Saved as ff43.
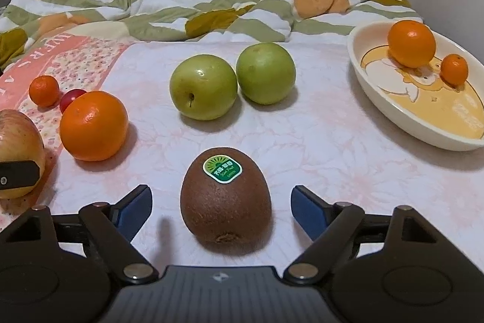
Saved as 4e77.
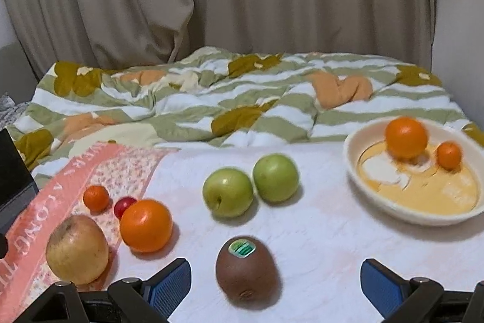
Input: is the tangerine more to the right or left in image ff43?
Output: left
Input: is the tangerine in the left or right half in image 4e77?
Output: right
